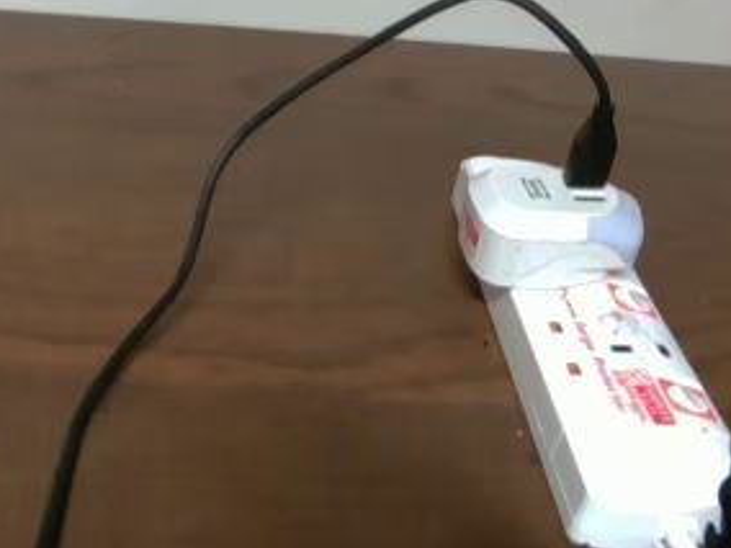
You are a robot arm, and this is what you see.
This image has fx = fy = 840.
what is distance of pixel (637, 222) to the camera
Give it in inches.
13 in

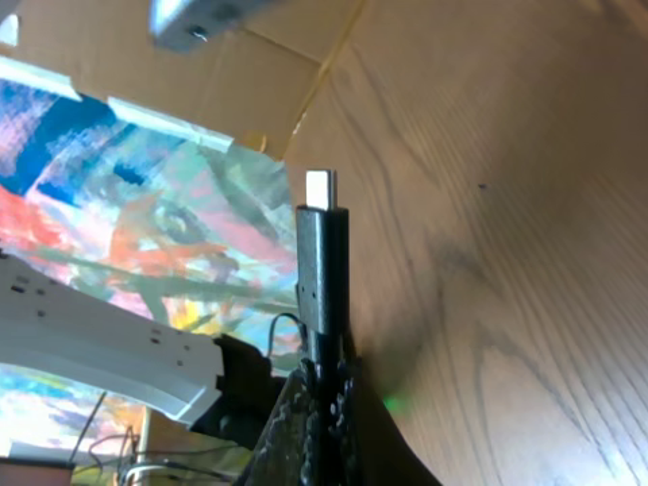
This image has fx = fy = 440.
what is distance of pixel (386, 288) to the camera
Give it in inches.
18 in

